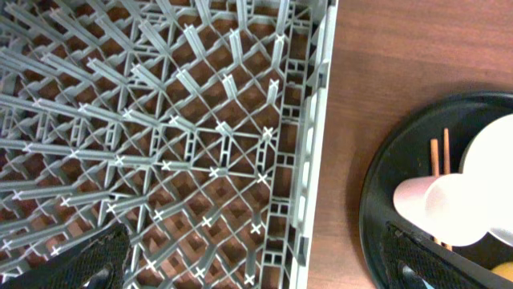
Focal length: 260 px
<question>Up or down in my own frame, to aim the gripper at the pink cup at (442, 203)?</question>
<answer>down</answer>
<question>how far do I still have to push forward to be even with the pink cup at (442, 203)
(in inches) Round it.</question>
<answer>6</answer>
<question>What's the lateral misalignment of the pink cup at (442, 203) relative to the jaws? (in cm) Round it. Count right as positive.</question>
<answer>20</answer>
